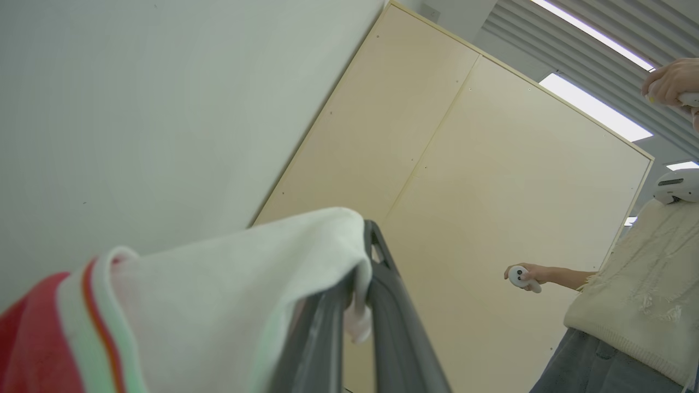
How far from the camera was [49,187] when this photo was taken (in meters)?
0.44

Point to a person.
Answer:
(628, 295)

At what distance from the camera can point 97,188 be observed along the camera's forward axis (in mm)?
526

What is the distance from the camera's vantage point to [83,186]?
49.8 centimetres

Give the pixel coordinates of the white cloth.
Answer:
[235,284]

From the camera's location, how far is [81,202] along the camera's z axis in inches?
20.15

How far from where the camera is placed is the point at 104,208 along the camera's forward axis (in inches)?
22.12

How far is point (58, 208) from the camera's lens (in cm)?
47.5

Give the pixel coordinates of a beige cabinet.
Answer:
(491, 191)

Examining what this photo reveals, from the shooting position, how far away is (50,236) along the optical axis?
19.20 inches

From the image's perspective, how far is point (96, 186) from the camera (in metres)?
0.52
